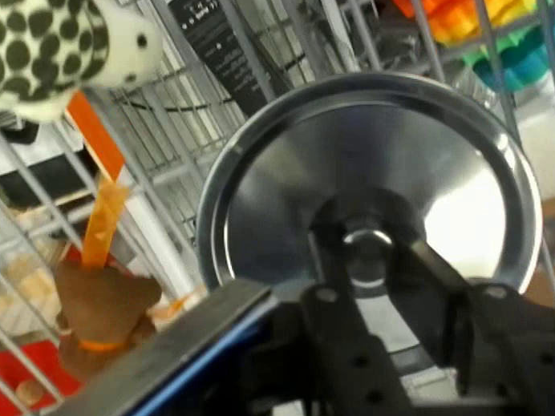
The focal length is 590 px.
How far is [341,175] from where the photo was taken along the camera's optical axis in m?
0.183

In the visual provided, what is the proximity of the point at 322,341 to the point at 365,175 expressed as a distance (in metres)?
0.089

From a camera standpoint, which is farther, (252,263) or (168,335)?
(252,263)

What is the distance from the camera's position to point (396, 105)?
0.580ft

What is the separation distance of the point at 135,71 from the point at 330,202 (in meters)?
0.086

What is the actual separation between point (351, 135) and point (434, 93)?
1.07 inches

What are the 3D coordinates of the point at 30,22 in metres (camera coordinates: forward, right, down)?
(0.181, -0.076, -0.058)

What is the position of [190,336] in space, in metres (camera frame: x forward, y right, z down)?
(0.108, -0.016, 0.024)

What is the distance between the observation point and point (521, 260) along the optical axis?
186 mm

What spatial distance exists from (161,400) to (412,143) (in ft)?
0.383

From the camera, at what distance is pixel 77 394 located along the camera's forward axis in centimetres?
9.3

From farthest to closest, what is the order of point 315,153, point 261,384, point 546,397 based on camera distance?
point 315,153, point 261,384, point 546,397

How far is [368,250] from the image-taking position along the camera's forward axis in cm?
17.0

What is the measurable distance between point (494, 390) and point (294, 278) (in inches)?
3.97

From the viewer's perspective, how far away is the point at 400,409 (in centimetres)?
8.5

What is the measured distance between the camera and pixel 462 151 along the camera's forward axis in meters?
0.180

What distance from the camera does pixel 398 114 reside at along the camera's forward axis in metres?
0.177

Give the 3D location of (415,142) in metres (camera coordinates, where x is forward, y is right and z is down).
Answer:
(0.179, 0.042, -0.020)

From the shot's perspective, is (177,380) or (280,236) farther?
(280,236)

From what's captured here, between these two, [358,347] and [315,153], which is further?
[315,153]

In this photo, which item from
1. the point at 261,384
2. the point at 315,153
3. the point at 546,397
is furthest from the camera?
the point at 315,153

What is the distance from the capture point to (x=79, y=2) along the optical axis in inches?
7.38
